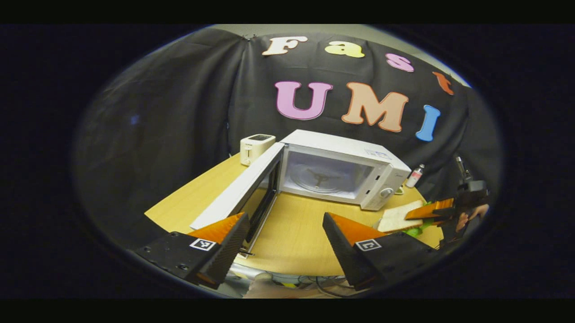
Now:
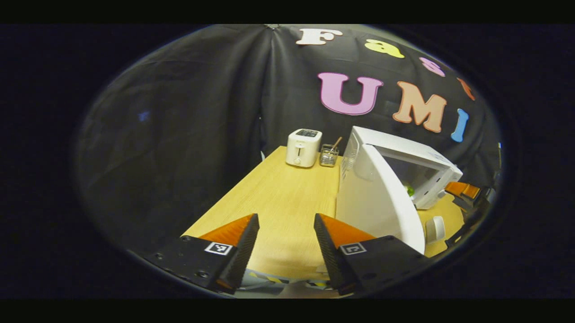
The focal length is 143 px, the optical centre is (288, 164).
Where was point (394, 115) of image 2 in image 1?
[343, 116]
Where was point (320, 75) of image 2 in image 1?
[276, 84]
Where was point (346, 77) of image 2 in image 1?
[298, 84]
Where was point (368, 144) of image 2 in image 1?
[282, 143]
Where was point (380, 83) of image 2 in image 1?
[329, 87]
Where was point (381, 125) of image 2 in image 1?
[332, 127]
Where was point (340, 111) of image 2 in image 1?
[293, 116]
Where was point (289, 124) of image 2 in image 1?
[251, 130]
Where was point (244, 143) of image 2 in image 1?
[211, 147]
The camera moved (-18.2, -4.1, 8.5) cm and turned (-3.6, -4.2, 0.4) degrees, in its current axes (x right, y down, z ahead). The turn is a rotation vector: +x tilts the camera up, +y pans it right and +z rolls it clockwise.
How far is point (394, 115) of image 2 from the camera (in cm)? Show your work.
Same point in image 1: (343, 116)
Lens distortion: too large to triangulate
Depth by eye ≈ 53.6 cm
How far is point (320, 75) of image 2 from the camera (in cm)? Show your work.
Same point in image 1: (276, 84)
Lens distortion: too large to triangulate
Depth by eye ≈ 58.5 cm
